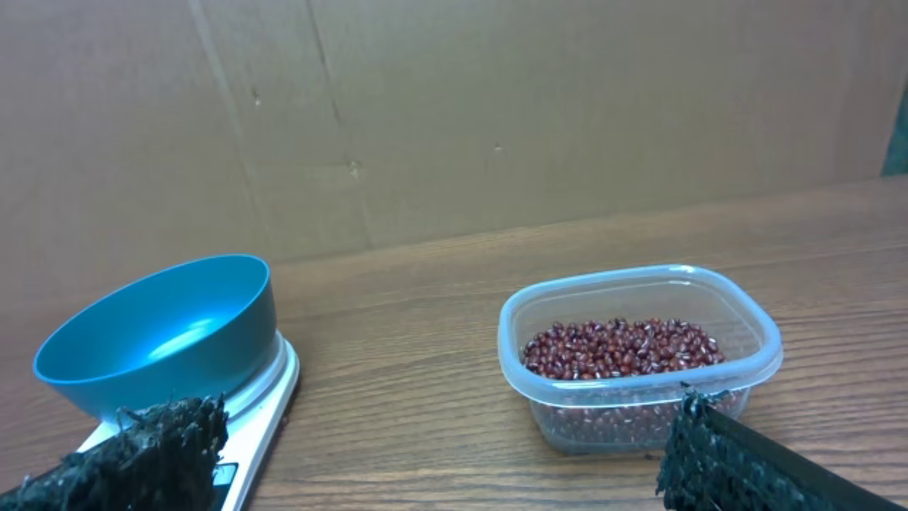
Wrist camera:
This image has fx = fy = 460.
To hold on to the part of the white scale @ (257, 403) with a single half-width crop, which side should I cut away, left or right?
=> Right.
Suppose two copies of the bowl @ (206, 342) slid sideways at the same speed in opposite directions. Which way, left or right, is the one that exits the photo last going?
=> Right.
